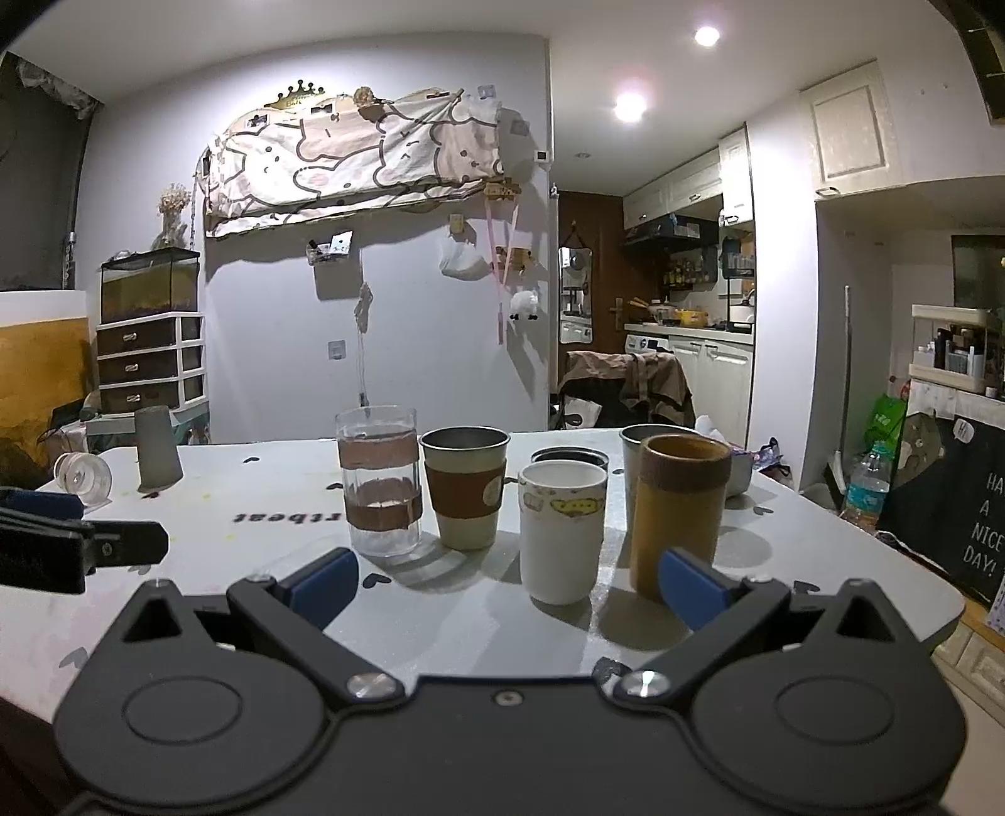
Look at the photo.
Can you confirm whether the white cup at (563, 494) is wider than 0.03 m? (Y/N)
Y

Is the white cup at (563, 494) on the right-hand or left-hand side of the grey cup at (155, 434) in this picture?
Right

The grey cup at (155, 434) is the target. Which way does the brown sleeved cup at (685, 469) have to move in the image to reach it, right or left?
Left

